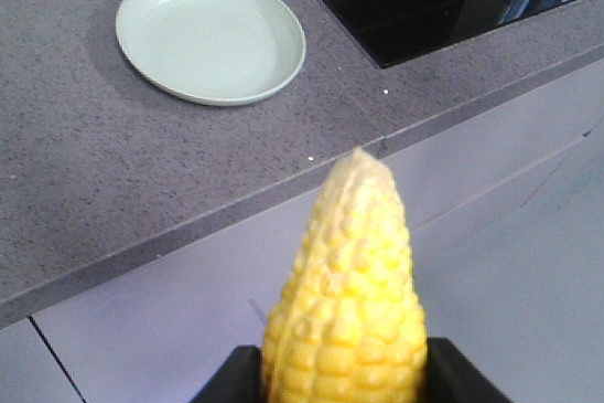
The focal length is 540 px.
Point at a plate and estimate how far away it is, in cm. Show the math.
Position in the image: (212, 52)
Edge pixels: (125, 52), (304, 52)
Span in pixels = 304 − 125 = 179 px
True span ≈ 18.4 cm
Depth = focal length × true span ÷ span in pixels = 540 × 18.4 ÷ 179 = 55.5 cm
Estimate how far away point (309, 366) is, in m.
0.099
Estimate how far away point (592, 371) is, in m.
1.494
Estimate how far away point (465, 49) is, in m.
0.705
